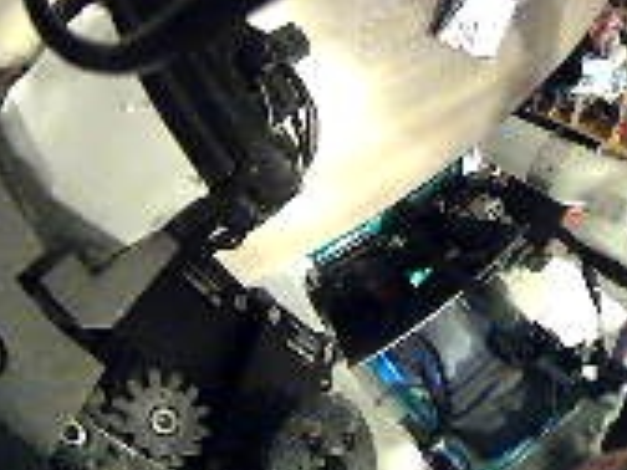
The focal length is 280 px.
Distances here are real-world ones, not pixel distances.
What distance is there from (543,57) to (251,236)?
430 mm

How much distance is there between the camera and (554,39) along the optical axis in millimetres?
255

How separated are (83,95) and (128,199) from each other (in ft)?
0.239

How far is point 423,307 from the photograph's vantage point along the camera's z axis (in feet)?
1.505

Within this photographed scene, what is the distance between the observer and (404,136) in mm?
233

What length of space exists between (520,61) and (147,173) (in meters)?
0.398

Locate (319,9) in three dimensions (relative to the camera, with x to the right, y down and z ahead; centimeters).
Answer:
(0.2, -12.4, 12.4)

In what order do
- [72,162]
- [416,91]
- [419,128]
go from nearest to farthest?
[72,162]
[416,91]
[419,128]

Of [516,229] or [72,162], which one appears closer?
[72,162]

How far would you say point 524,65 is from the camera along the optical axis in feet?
0.836

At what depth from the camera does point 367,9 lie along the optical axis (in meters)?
0.134

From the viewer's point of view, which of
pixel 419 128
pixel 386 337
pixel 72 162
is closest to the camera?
pixel 72 162

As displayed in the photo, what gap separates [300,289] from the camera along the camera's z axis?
39.7cm

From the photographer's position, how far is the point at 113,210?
0.561ft

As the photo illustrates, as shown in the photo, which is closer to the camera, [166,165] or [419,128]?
[166,165]

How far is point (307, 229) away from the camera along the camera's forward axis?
0.263 metres

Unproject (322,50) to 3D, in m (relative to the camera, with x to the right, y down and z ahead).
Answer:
(0.005, -0.108, 0.145)

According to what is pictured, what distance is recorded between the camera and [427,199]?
49.9 cm

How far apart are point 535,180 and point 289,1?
1.489ft

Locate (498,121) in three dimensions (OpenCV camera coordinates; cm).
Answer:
(23.8, -12.1, 30.1)

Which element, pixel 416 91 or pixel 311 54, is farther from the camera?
pixel 416 91

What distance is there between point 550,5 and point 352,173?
13.76 inches

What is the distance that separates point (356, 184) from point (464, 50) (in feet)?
0.514
